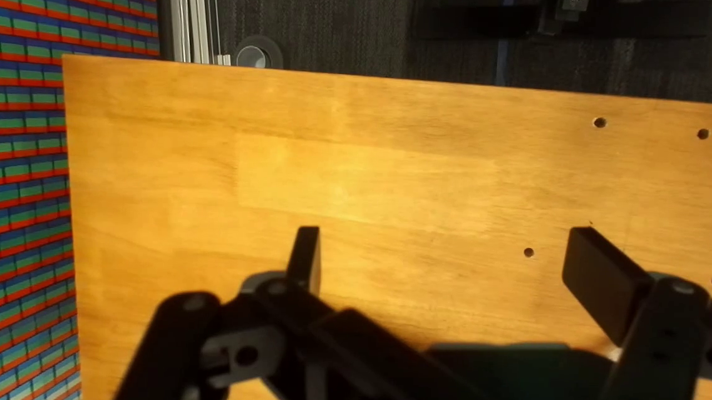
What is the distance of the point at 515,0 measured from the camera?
3.437 ft

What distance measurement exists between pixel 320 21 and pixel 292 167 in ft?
2.632

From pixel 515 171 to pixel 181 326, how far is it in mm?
381

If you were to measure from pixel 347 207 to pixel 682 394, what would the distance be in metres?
0.406

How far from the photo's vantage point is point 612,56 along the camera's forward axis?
102.6 centimetres

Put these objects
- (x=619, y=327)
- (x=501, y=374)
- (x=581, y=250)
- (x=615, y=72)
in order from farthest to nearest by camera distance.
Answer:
(x=615, y=72), (x=581, y=250), (x=619, y=327), (x=501, y=374)

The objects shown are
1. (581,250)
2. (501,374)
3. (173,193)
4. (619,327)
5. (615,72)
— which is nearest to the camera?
(501,374)

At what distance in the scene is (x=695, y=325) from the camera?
0.306 ft

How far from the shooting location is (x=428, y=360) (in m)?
0.082

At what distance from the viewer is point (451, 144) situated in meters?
0.436

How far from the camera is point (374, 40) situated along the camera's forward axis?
1.140 metres

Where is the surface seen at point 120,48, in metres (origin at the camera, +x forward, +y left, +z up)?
(0.898, 0.459, 0.296)

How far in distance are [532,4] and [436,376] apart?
114.1 centimetres

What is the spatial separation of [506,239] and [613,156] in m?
0.118

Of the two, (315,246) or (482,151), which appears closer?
(315,246)

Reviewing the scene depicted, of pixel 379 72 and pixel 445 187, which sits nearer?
pixel 445 187

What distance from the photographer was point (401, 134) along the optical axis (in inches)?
17.51

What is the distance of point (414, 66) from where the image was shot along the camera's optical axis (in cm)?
113.0

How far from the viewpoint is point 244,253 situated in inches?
20.18

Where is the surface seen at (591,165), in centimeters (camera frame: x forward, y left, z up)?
(41.1, -21.1, 3.1)

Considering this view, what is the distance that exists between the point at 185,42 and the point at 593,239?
120.0 cm

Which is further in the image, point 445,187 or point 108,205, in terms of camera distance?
point 108,205

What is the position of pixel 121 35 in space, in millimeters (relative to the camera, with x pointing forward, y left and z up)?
(901, 459, 323)
